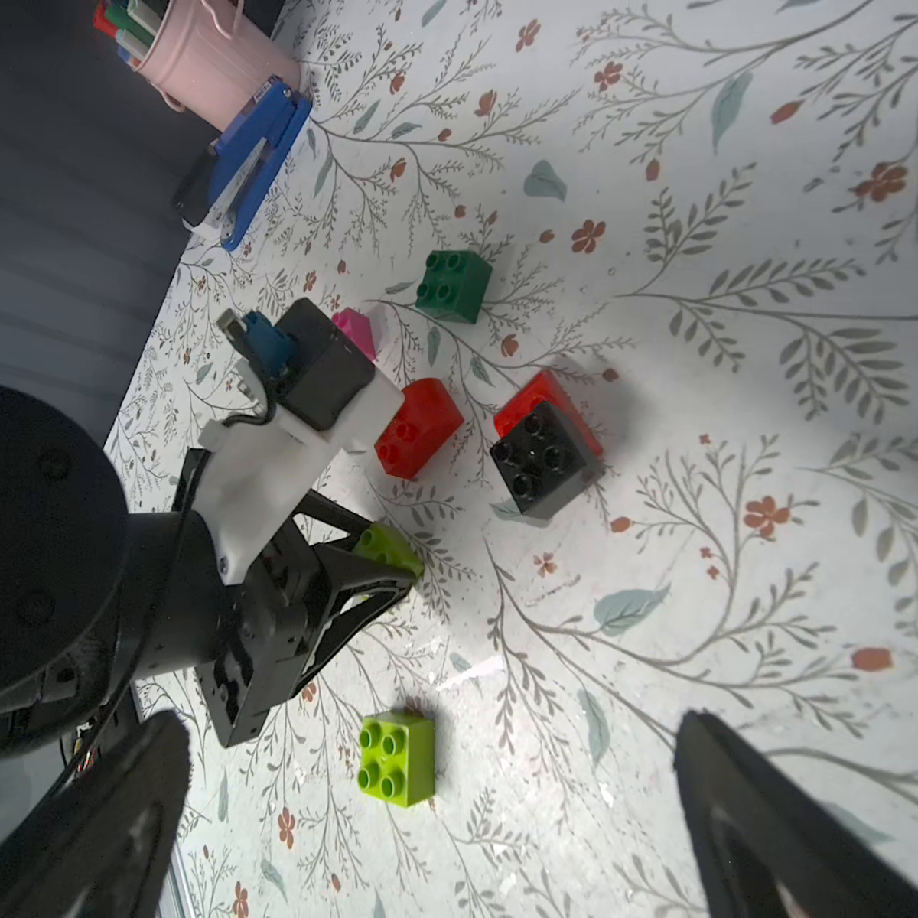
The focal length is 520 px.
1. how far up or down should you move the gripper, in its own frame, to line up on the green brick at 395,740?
down: 13.2 cm
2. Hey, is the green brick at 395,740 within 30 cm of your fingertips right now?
yep
